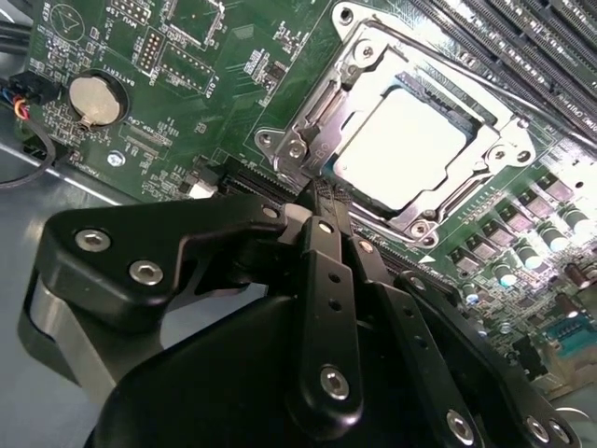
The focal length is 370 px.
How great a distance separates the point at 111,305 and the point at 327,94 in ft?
0.351

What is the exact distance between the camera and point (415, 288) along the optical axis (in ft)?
0.370

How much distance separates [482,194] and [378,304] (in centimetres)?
10.1

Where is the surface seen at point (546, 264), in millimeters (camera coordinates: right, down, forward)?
(128, 22, 188)

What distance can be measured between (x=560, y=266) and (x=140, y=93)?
0.708ft

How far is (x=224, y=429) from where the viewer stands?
0.055 metres

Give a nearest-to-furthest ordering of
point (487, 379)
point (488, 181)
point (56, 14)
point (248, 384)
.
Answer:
point (248, 384) < point (487, 379) < point (56, 14) < point (488, 181)

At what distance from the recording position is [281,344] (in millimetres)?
74

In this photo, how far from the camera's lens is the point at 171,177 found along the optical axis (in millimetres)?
171

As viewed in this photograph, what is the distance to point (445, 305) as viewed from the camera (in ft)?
0.361

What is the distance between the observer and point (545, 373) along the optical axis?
0.200 metres

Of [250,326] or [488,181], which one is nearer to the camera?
[250,326]

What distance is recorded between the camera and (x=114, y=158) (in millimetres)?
165

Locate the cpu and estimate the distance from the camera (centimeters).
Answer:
(397, 147), 14.8 centimeters

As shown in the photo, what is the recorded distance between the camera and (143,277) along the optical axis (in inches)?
2.71

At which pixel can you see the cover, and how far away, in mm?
[484, 160], 152 mm

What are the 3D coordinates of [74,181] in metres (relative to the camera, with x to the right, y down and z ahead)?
(-0.102, -0.019, 0.168)

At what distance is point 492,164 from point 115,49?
0.514 feet

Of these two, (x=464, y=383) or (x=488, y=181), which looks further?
(x=488, y=181)
